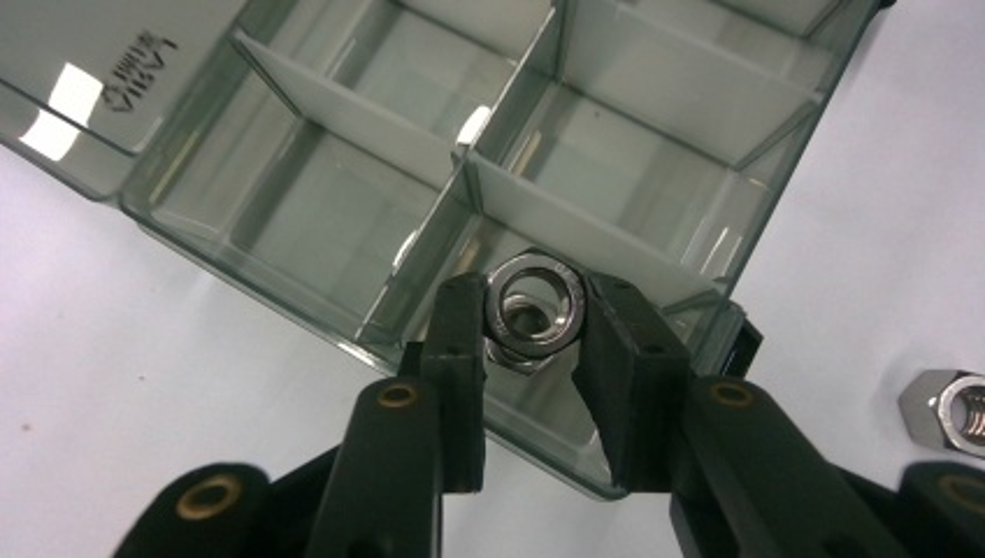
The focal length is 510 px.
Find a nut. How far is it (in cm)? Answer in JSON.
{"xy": [942, 401], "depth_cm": 12.8}
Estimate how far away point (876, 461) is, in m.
0.14
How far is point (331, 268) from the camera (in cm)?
15.0
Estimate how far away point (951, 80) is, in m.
0.15
